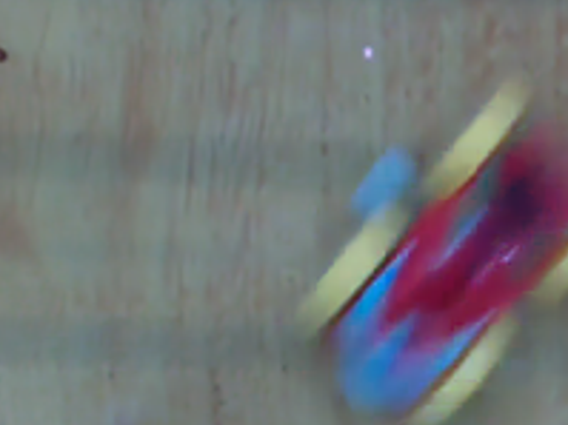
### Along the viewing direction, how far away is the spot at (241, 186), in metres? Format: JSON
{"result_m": 0.278}

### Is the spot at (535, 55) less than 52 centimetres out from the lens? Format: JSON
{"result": true}

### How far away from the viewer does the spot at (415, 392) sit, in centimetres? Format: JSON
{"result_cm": 28.4}

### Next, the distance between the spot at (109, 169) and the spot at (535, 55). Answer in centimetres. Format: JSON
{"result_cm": 9.5}

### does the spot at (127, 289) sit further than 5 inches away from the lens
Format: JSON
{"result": true}

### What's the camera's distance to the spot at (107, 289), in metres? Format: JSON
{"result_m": 0.280}

